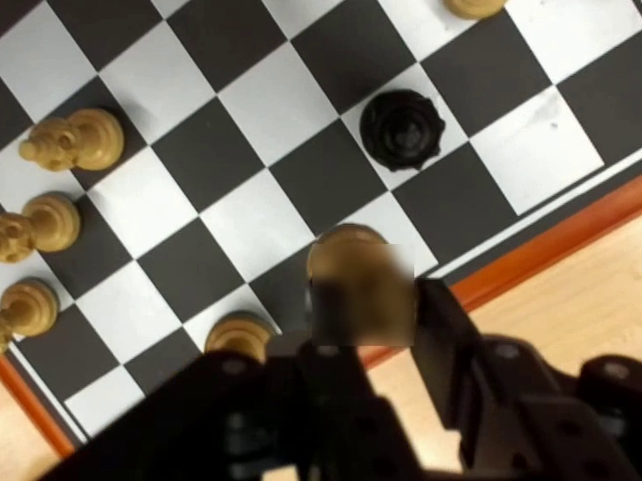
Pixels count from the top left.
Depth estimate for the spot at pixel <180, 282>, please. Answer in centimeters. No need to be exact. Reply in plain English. Close to 31 centimeters.
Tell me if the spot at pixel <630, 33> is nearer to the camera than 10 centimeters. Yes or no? no
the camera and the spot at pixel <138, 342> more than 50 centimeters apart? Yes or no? no
